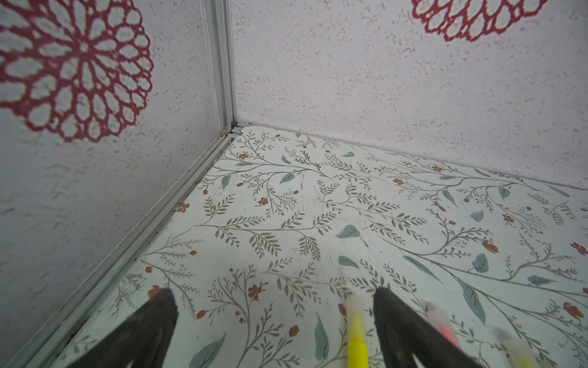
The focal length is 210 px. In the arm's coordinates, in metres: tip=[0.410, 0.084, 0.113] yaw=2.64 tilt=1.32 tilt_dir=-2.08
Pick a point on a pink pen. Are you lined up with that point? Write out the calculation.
Pink pen: at (439, 321)
Going straight down, the gripper lands at: (271, 360)
Gap right in the image ≈ 0.157 m
Gap up in the image ≈ 0.026 m
Image right, in the arm's axes = (cos(yaw), sin(yaw)) = (cos(2.64), sin(2.64)) = (-0.877, 0.481)
Image up, in the arm's axes = (-sin(yaw), cos(yaw)) = (-0.481, -0.877)
Move = gap right × image right + gap up × image up = 0.157 × (-0.877, 0.481) + 0.026 × (-0.481, -0.877) = (-0.150, 0.053) m
Target = tip + move = (0.410, 0.084) + (-0.150, 0.053) = (0.260, 0.137) m
Length of the move = √((-0.150)² + 0.053²) = 0.159 m
Lined up (within 0.02 m)? 0.159 ≥ 0.02, so no
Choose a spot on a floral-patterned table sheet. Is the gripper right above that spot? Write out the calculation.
Floral-patterned table sheet: at (311, 220)
Going straight down, the gripper lands at: (271, 360)
Gap right in the image ≈ 0.050 m
Gap up in the image ≈ 0.135 m
Image right, in the arm's axes = (cos(yaw), sin(yaw)) = (cos(2.64), sin(2.64)) = (-0.877, 0.481)
Image up, in the arm's axes = (-sin(yaw), cos(yaw)) = (-0.481, -0.877)
Move = gap right × image right + gap up × image up = 0.050 × (-0.877, 0.481) + 0.135 × (-0.481, -0.877) = (-0.109, -0.094) m
Target = tip + move = (0.410, 0.084) + (-0.109, -0.094) = (0.301, -0.010) m
Length of the move = √((-0.109)² + (-0.094)²) = 0.144 m
Lined up (within 0.02 m)? 0.144 ≥ 0.02, so no
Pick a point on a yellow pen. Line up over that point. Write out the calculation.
Yellow pen: at (356, 321)
Going straight down, the gripper lands at: (271, 360)
Gap right in the image ≈ 0.076 m
Gap up in the image ≈ 0.025 m
Image right, in the arm's axes = (cos(yaw), sin(yaw)) = (cos(2.64), sin(2.64)) = (-0.877, 0.481)
Image up, in the arm's axes = (-sin(yaw), cos(yaw)) = (-0.481, -0.877)
Move = gap right × image right + gap up × image up = 0.076 × (-0.877, 0.481) + 0.025 × (-0.481, -0.877) = (-0.079, 0.015) m
Target = tip + move = (0.410, 0.084) + (-0.079, 0.015) = (0.331, 0.099) m
Length of the move = √((-0.079)² + 0.015²) = 0.080 m
Lined up before moving (within 0.02 m)? 0.080 ≥ 0.02, so no
